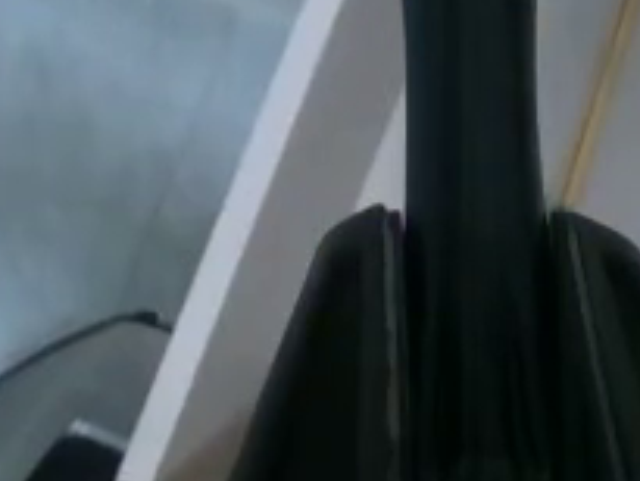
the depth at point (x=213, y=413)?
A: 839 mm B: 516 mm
B
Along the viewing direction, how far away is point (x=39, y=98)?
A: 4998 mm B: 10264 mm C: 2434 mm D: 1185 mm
D
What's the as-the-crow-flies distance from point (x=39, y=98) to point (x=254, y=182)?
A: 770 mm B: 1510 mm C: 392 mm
A
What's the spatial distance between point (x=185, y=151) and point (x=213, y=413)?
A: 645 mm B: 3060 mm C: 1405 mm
A
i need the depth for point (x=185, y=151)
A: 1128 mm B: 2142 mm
A
